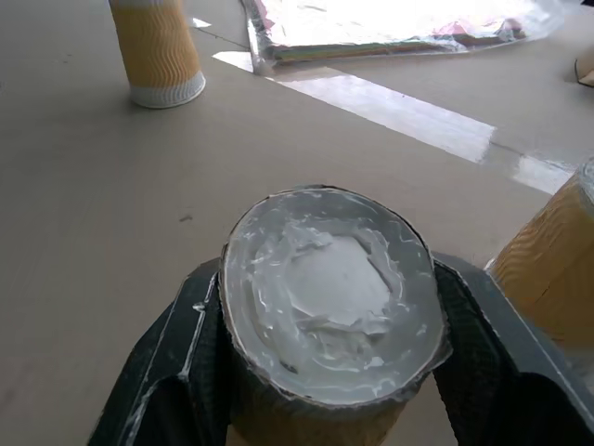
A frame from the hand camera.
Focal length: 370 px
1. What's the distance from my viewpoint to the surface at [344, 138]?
296mm
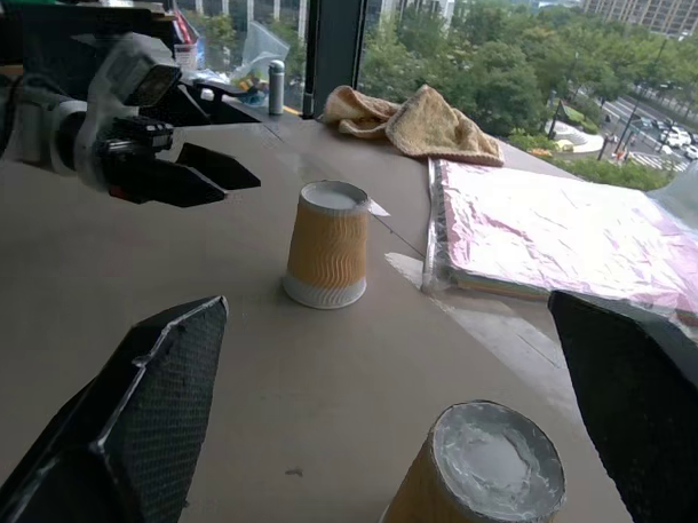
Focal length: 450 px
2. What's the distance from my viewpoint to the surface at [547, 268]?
424mm
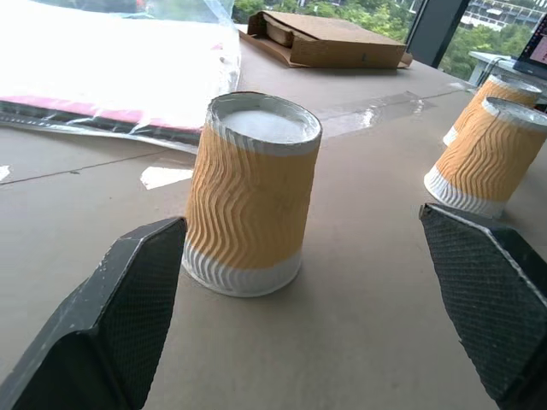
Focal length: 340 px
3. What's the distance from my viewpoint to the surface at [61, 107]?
255mm
